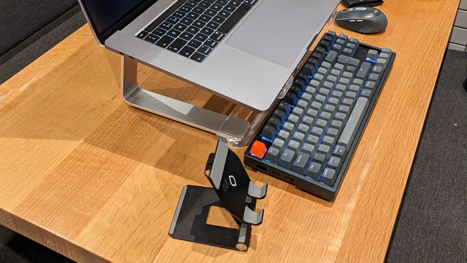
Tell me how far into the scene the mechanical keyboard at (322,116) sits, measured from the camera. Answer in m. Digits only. 0.836
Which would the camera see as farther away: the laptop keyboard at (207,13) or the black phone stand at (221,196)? laptop keyboard
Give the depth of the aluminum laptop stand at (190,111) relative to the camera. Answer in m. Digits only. 0.879
